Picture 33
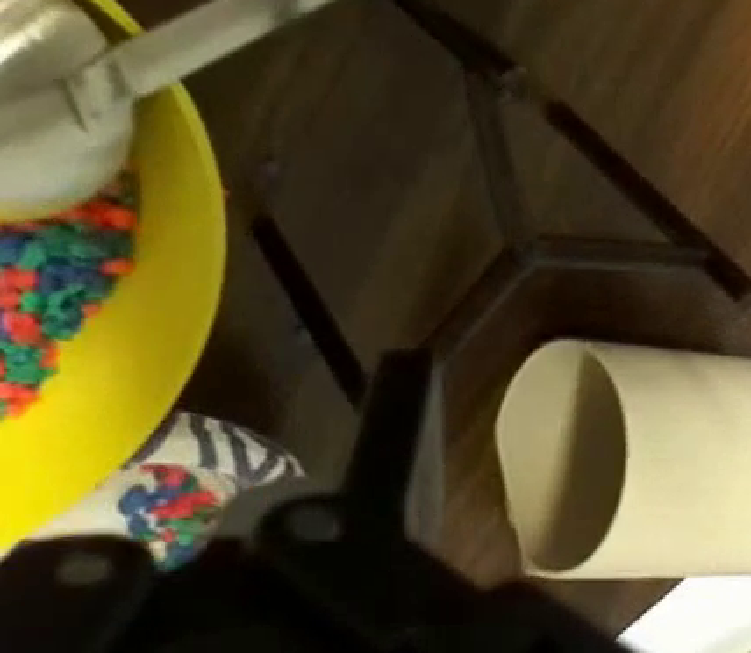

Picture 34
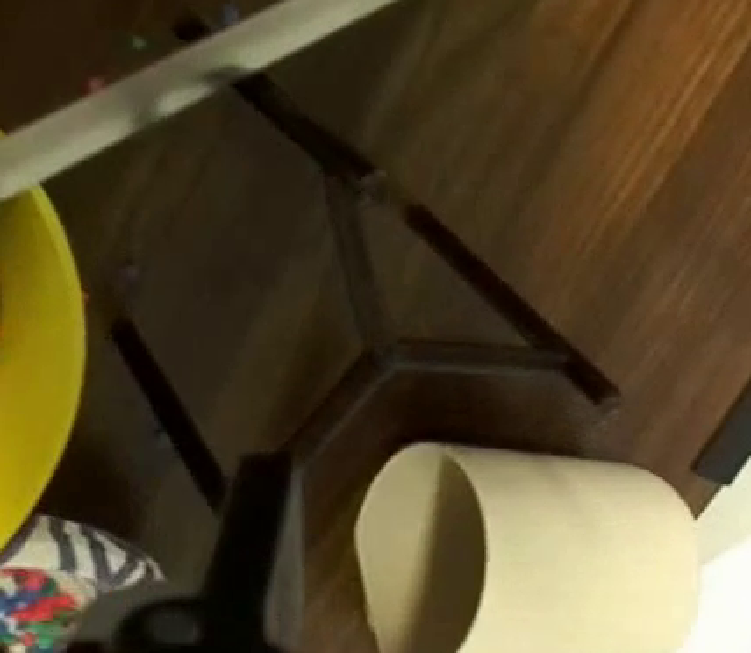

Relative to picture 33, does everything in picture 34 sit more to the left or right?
left

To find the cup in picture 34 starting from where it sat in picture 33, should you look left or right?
left

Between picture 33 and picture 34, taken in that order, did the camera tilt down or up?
up

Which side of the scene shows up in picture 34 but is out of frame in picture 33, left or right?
right

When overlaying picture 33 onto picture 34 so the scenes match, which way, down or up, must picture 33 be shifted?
down

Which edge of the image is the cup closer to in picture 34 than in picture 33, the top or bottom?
bottom

